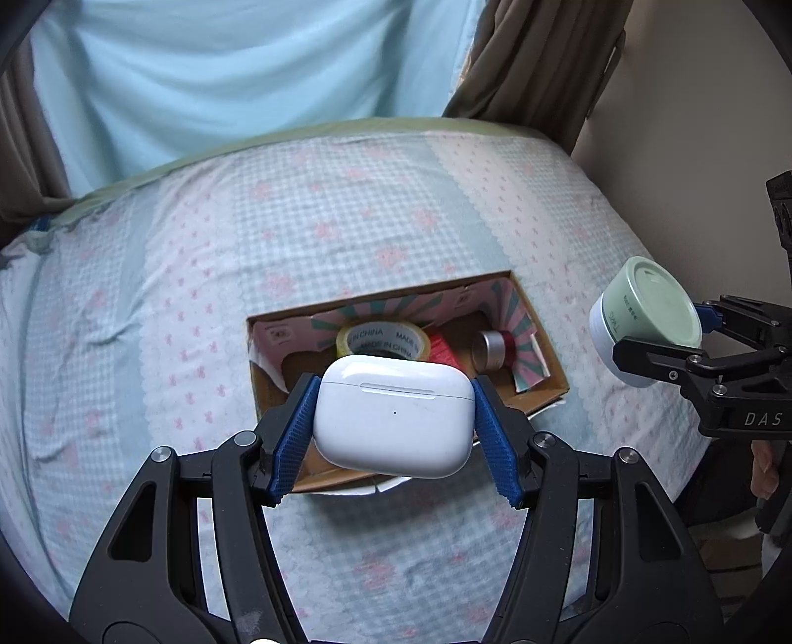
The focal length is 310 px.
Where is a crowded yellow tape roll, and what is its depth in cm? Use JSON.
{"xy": [391, 338], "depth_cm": 34.8}
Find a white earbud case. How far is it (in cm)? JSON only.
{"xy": [386, 414], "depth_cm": 10.1}
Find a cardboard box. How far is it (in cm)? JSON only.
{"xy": [548, 392], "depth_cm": 31.4}
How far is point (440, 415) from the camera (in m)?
0.10
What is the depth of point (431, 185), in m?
0.56
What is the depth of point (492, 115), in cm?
75.9
